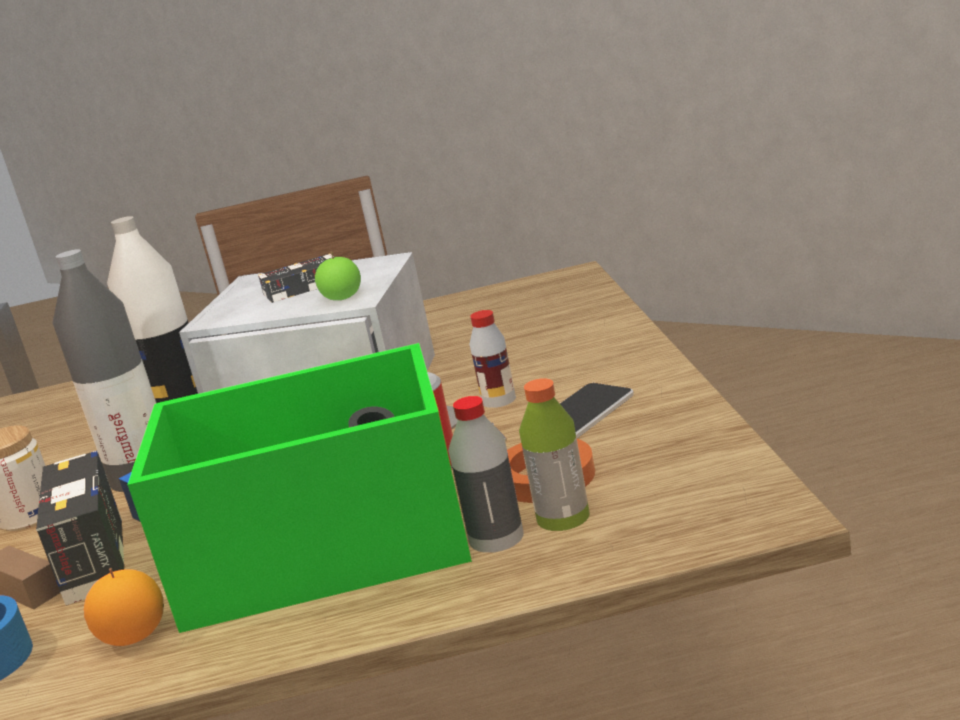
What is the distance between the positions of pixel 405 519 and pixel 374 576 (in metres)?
0.070

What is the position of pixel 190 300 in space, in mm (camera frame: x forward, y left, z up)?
(5136, 1320, 271)

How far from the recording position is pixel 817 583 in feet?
7.509

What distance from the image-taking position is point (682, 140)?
347.2cm

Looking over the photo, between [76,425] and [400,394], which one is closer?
[400,394]

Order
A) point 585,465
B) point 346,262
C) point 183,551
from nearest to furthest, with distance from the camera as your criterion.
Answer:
point 183,551, point 585,465, point 346,262

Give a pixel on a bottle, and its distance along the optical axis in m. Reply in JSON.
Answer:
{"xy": [491, 361], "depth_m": 1.456}

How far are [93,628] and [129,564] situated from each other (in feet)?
0.610

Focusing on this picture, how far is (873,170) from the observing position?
10.385ft

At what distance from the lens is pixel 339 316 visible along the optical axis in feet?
4.760

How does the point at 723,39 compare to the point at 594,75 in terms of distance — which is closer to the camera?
the point at 723,39

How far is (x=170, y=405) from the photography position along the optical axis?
123.7 centimetres

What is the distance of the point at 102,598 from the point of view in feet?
3.565

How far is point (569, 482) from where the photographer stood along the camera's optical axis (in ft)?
3.758

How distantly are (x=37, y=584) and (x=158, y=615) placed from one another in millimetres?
195

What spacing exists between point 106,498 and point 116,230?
39.8 centimetres

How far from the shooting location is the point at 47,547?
1188 mm

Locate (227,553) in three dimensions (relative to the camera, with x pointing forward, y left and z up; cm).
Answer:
(109.9, 24.6, -18.9)
